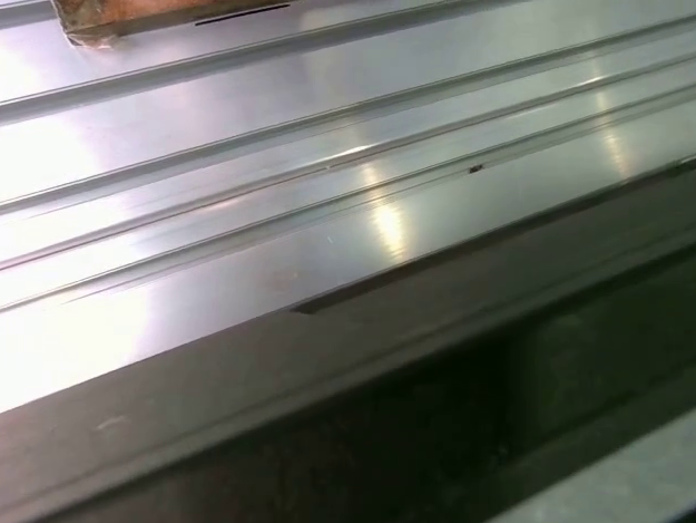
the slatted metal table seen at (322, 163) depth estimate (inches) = 8.3
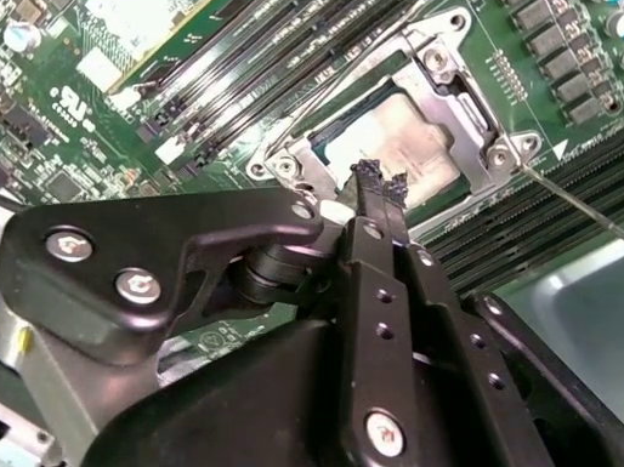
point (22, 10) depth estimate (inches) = 6.7
